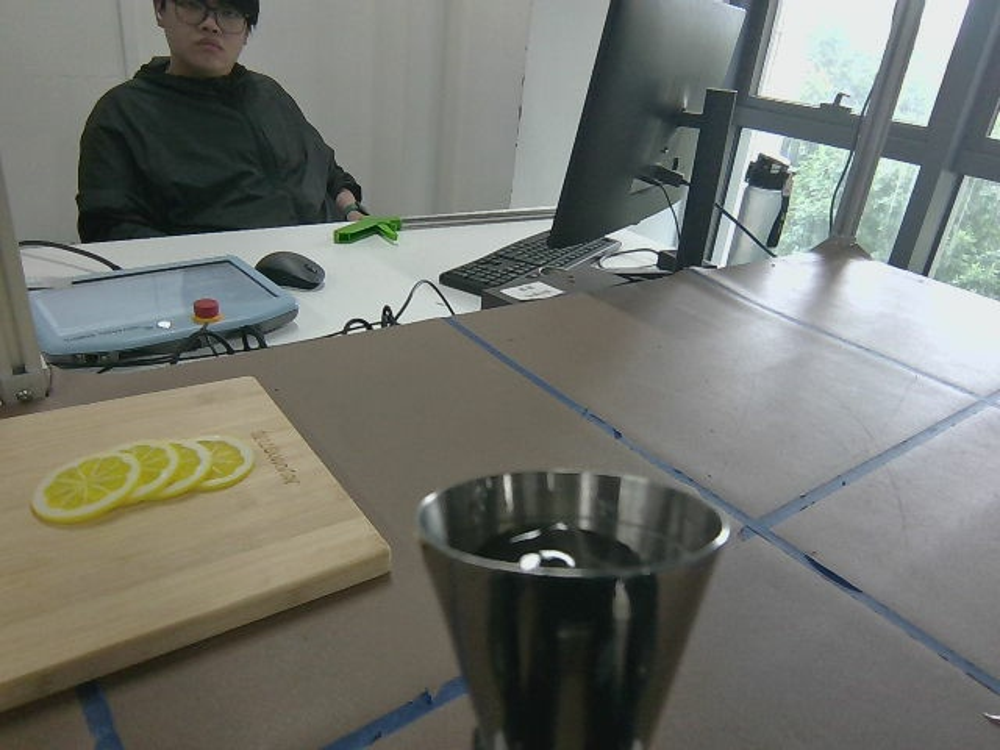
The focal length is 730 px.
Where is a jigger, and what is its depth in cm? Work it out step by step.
Location: (571, 574)
Opposite edges: (444, 610), (696, 610)
Size in pixels = 696 - 444 = 252 px
Real size ≈ 5.3 cm
Distance = focal length · real size / size in pixels = 730 · 5.3 / 252 = 15.4 cm
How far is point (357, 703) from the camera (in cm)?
34.2
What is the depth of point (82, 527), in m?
0.402
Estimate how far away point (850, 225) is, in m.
1.196
